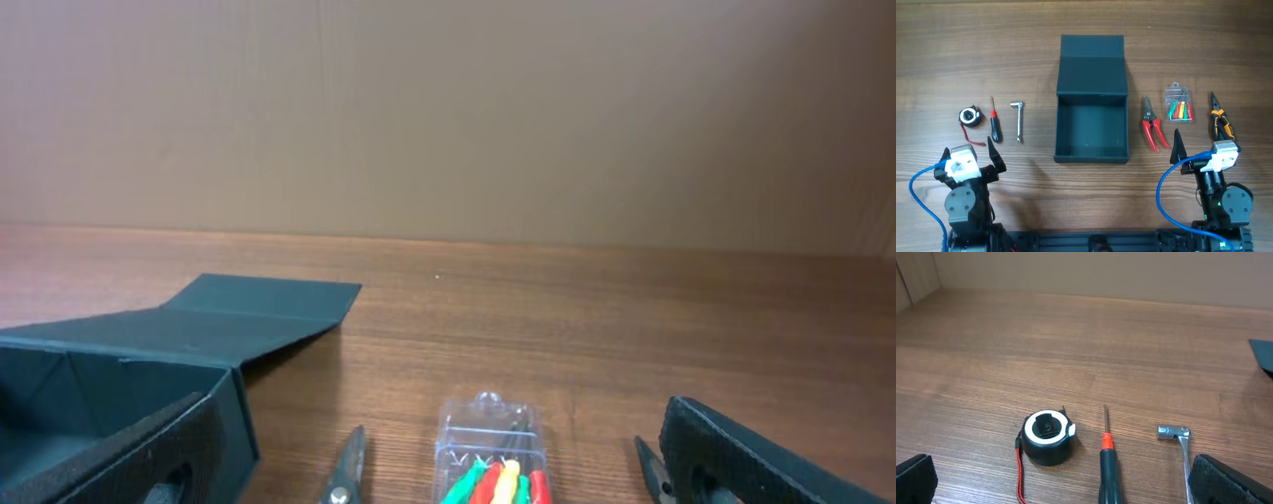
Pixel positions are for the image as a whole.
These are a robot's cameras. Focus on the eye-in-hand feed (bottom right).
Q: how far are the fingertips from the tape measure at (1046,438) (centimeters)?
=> 17.3 cm
